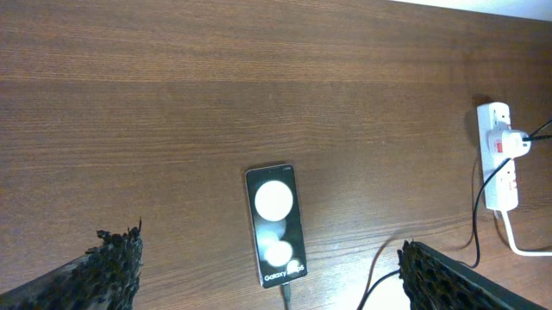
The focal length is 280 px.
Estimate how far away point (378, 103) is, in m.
0.469
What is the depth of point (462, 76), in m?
0.543
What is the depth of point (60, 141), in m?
0.316
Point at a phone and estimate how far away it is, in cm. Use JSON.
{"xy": [269, 180], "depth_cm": 39.1}
